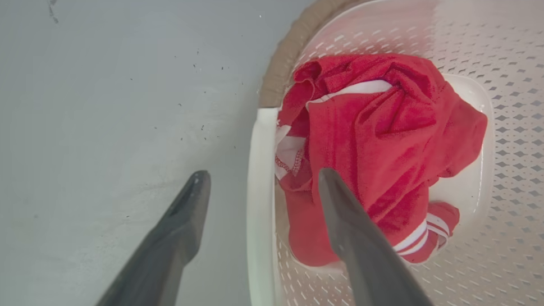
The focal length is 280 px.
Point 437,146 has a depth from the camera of 8.3 inches.
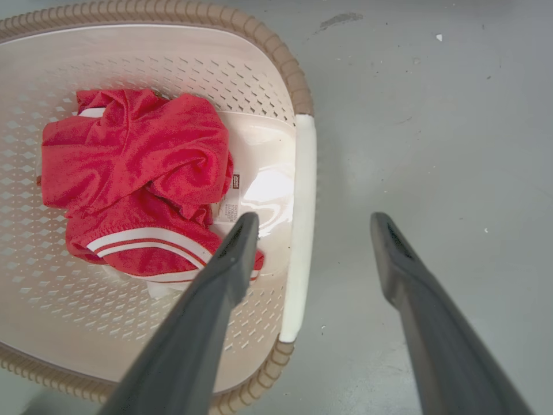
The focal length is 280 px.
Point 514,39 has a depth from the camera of 9.5 inches.
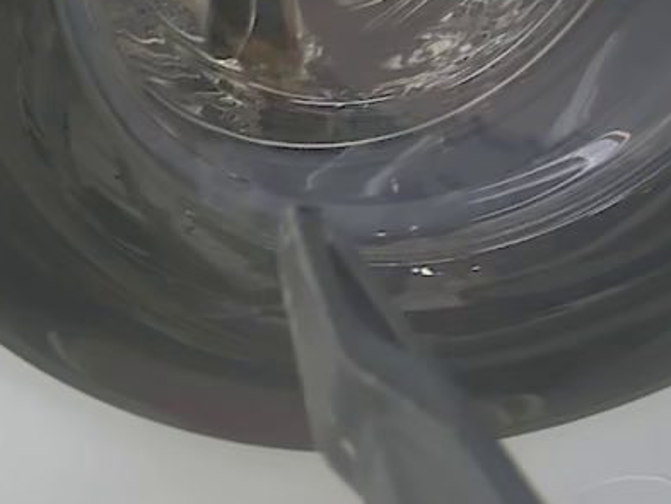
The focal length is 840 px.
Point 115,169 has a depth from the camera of 14.4 inches.
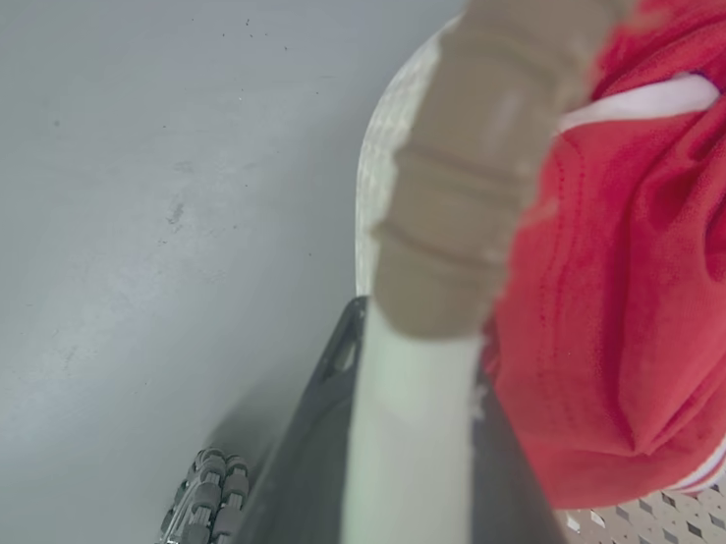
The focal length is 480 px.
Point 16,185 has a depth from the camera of 16.8 inches.
